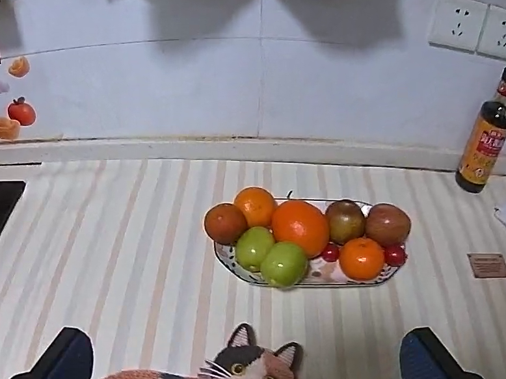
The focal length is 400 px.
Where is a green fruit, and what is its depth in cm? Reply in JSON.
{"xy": [253, 246], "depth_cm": 50.5}
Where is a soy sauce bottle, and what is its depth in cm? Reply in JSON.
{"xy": [495, 116], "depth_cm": 54.6}
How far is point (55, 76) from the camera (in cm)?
59.0
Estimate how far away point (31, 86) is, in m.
0.601
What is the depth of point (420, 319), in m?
0.486
